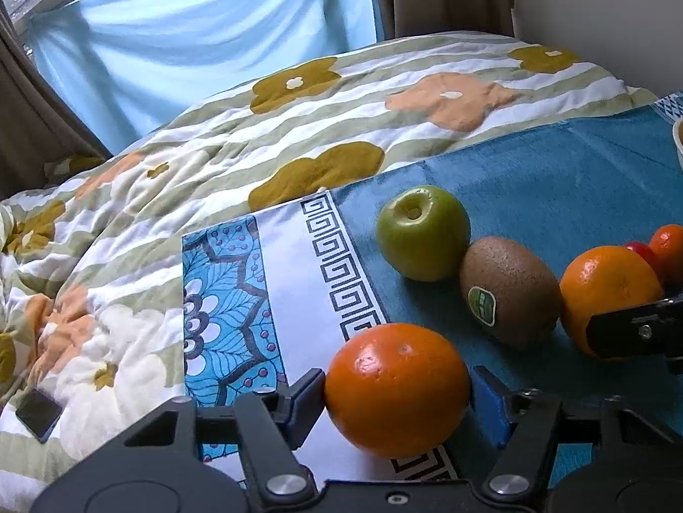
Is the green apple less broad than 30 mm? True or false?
false
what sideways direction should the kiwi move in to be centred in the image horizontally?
left
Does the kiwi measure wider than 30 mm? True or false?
true
